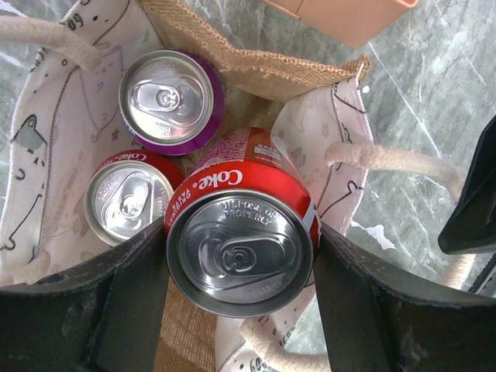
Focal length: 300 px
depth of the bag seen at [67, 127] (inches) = 7
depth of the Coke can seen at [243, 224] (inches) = 4
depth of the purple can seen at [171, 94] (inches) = 7
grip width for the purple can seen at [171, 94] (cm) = 6
